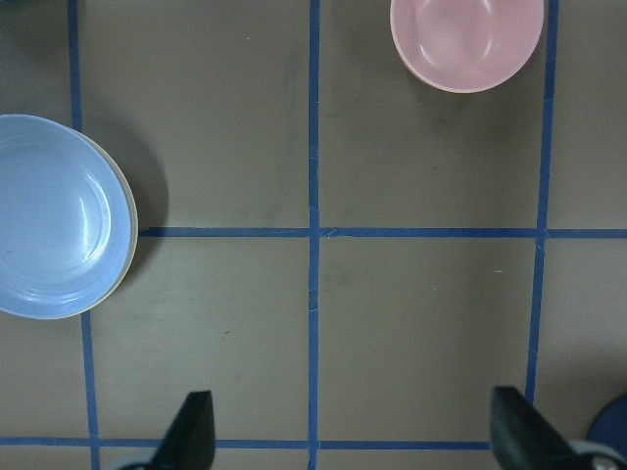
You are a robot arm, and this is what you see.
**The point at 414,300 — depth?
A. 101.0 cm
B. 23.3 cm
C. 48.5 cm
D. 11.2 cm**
C.

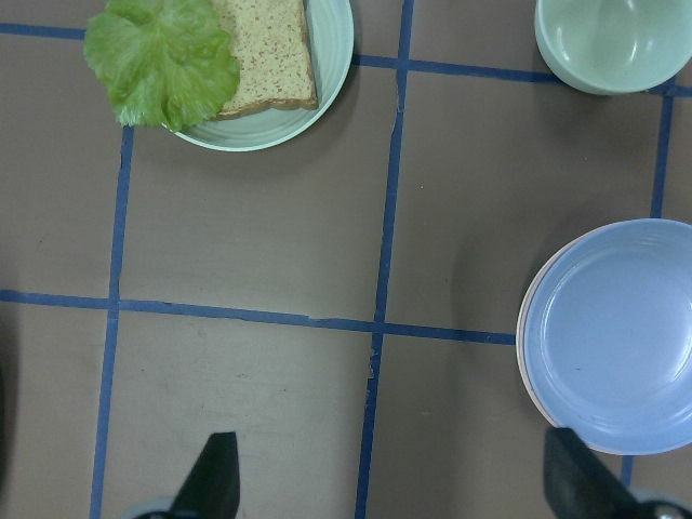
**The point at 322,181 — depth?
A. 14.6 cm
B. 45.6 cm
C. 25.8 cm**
B.

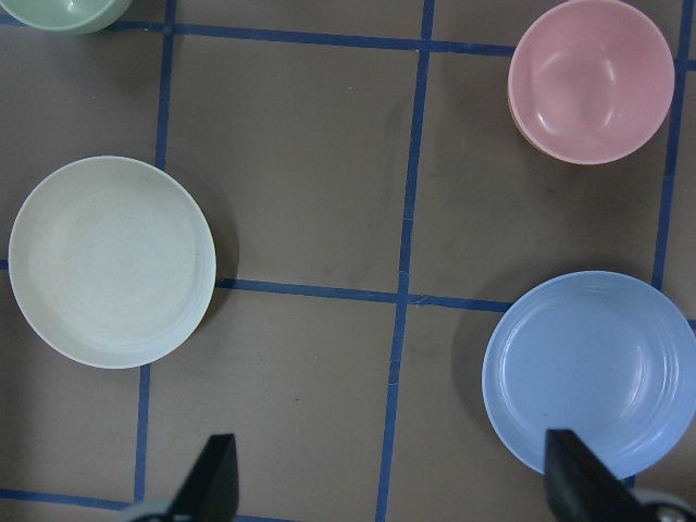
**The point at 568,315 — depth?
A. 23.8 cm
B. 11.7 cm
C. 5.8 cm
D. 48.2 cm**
D.

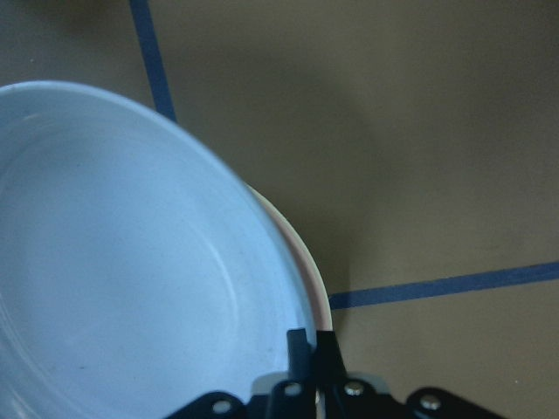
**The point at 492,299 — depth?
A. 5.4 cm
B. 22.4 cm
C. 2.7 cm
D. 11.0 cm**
B.

